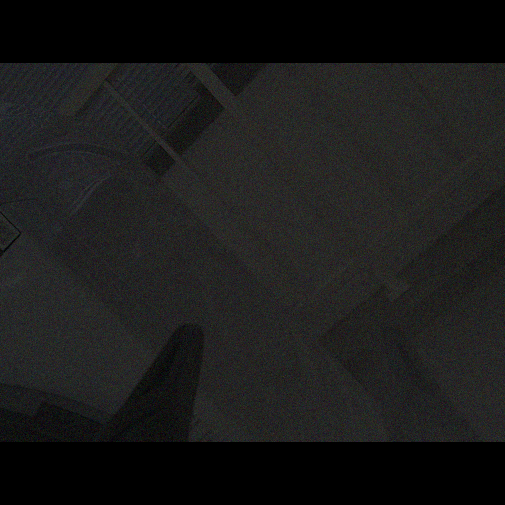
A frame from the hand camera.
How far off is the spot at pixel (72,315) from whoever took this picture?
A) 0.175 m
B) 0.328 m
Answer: B)
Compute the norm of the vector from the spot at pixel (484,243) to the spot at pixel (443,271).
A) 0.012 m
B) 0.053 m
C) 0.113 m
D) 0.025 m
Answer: C)
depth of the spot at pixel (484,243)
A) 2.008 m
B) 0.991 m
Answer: B)
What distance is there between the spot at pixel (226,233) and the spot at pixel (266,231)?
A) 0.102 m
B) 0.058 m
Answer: A)
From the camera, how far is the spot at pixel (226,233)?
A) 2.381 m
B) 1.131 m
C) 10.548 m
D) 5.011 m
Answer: B)
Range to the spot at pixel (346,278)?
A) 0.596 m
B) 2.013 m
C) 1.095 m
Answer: C)
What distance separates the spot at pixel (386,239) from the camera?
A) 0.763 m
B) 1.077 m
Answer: B)
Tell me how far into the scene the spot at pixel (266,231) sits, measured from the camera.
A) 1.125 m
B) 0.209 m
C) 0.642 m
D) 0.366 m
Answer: A)
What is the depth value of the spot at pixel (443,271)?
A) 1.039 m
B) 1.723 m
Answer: A)
